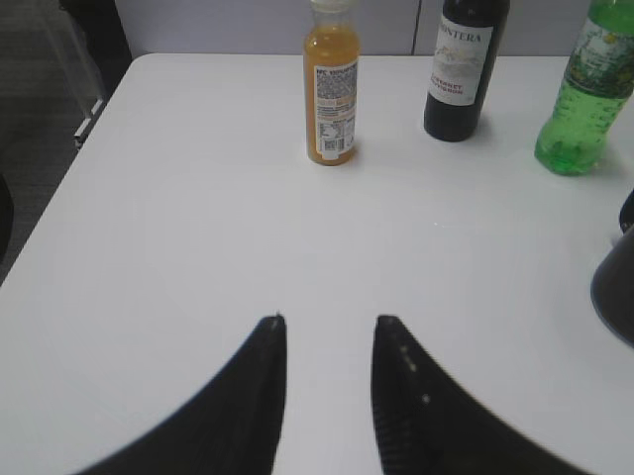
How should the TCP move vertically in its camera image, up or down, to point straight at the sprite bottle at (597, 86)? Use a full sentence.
To aim directly at the sprite bottle at (597, 86), the end effector must shift, in its own camera frame, up.

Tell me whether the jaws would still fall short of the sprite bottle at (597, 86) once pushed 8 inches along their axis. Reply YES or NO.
YES.

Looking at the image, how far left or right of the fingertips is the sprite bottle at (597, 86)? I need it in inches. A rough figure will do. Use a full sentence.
Measured left/right from the fingertips, the sprite bottle at (597, 86) sits 9 inches to the right.

